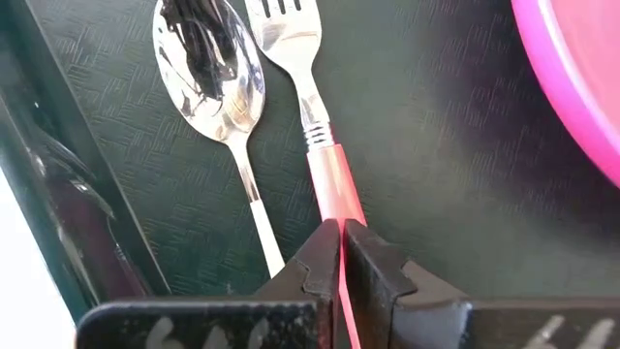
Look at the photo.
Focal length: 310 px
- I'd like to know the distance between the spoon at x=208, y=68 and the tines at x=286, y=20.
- Going straight from the spoon at x=208, y=68 to the tines at x=286, y=20 covers 1.4 inches.
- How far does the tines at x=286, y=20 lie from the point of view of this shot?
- The distance between the lens and the tines at x=286, y=20 is 4.8 inches.
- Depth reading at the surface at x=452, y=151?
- The depth of the surface at x=452, y=151 is 5.0 inches.
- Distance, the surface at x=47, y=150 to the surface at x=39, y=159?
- The surface at x=39, y=159 lies at a distance from the surface at x=47, y=150 of about 0.2 inches.
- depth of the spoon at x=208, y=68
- From the lens, the spoon at x=208, y=68 is about 4.7 inches away.
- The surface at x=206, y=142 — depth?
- In this image, the depth of the surface at x=206, y=142 is roughly 4.8 inches.
